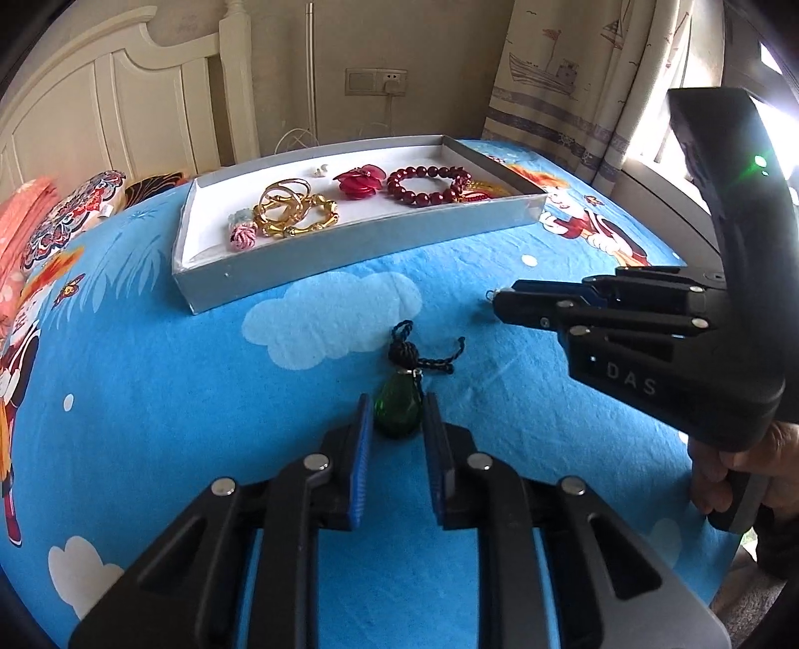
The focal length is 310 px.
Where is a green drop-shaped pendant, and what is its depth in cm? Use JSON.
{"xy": [398, 404], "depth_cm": 12.3}
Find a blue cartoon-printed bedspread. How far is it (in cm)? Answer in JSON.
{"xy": [284, 354], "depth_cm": 14.4}
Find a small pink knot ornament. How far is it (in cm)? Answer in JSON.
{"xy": [242, 235], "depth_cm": 18.5}
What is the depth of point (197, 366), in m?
0.135
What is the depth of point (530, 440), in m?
0.124
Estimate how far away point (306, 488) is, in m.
0.066
